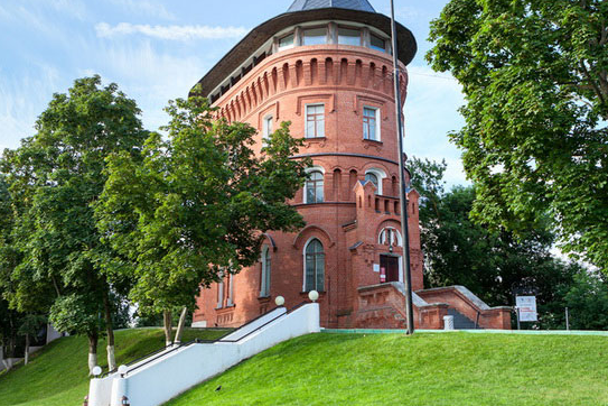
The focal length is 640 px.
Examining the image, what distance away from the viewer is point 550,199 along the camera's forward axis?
13035 millimetres

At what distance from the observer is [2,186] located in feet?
118

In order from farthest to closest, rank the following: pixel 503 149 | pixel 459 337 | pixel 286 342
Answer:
pixel 286 342, pixel 459 337, pixel 503 149

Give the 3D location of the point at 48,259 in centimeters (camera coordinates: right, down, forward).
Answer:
(-1032, 225, 2728)

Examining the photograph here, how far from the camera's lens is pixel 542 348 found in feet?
48.5

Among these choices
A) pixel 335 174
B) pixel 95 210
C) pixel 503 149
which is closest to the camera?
pixel 503 149

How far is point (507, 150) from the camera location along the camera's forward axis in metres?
13.6

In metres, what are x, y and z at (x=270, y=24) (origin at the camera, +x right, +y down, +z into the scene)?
(-1.76, -9.49, 33.52)

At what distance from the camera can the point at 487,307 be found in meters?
25.2

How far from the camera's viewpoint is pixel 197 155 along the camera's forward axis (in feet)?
76.6

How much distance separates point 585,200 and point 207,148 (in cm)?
1464

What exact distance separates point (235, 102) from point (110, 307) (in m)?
14.7

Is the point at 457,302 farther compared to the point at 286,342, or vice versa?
the point at 457,302

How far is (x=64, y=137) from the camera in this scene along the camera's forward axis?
2916 cm

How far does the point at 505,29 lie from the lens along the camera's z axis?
491 inches

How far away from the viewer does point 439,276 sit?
4116cm

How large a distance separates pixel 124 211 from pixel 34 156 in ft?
26.3

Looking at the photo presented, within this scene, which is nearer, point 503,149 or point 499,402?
point 499,402

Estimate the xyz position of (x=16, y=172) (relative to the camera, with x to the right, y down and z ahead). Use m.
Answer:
(-13.10, -1.47, 30.56)

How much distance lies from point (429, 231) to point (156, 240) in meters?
22.9

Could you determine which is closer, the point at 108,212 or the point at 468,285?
the point at 108,212

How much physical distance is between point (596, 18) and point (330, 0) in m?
23.6

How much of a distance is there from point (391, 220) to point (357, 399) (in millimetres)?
18264
